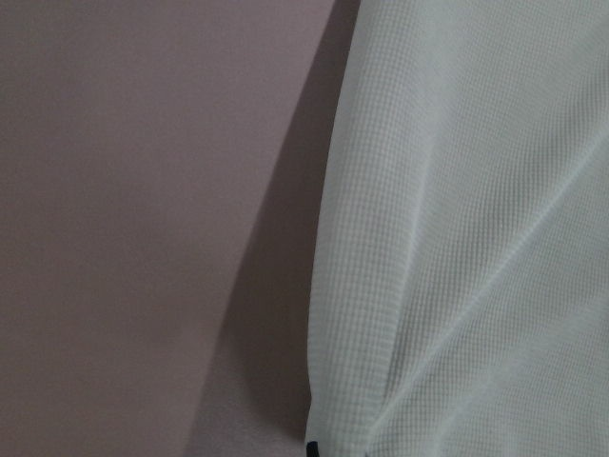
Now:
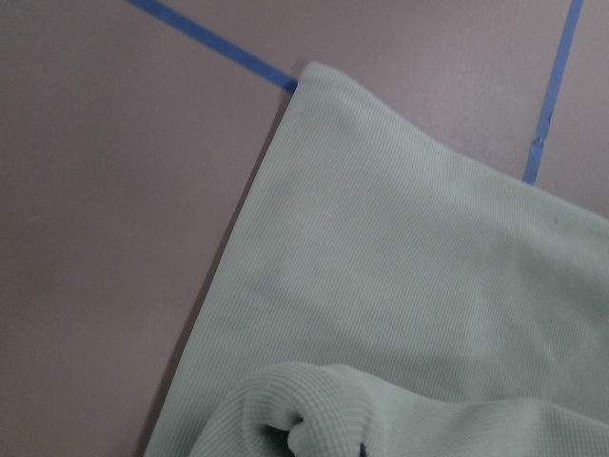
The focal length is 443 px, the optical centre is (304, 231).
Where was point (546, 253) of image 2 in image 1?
out of view
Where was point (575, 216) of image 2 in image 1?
out of view
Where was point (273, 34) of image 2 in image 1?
out of view
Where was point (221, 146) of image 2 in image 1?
out of view
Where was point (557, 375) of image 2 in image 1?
out of view
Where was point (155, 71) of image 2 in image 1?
out of view
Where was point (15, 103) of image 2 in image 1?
out of view
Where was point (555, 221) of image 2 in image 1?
out of view
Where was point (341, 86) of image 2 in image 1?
out of view
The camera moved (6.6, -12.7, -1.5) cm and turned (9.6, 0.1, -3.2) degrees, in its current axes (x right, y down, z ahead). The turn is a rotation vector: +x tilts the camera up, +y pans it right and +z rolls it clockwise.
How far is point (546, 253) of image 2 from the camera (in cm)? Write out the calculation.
Same point in image 1: out of view, so can't triangulate
Depth: about 29.1 cm
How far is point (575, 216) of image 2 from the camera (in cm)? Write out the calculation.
Same point in image 1: out of view, so can't triangulate
Depth: about 30.5 cm
